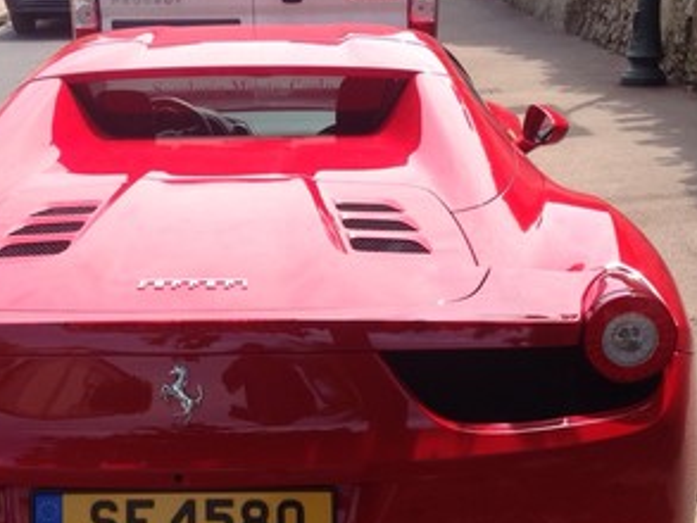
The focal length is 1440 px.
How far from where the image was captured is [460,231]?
3084 millimetres

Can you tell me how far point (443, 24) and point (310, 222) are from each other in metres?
18.6

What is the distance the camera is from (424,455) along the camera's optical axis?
2.58 meters

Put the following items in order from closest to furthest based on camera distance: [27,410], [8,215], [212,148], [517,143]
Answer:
1. [27,410]
2. [8,215]
3. [212,148]
4. [517,143]

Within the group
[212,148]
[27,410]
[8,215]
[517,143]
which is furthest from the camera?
[517,143]

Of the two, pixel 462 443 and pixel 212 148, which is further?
pixel 212 148

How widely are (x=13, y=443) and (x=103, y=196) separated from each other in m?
0.87

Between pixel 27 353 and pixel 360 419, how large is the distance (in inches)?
24.1

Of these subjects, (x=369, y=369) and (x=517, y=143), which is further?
(x=517, y=143)

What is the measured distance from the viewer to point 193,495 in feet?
8.47

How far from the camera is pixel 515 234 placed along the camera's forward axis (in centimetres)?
309

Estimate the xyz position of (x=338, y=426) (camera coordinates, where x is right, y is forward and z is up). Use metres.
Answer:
(-0.02, 2.59, -0.30)

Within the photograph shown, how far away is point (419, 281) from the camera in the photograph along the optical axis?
277 cm

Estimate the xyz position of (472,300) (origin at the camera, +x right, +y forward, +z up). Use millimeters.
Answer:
(231, 2704, -74)

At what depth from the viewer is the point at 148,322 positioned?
8.46 ft

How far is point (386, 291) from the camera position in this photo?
2721 mm

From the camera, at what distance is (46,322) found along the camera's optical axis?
2588mm

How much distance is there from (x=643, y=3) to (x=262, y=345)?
1160 cm

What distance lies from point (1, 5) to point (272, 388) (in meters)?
26.2

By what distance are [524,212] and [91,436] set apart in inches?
46.9

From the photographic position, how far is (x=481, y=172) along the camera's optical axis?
3.51 metres

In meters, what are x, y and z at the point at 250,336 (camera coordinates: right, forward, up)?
(-0.17, 2.58, -0.13)

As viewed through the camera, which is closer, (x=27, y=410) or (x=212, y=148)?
(x=27, y=410)
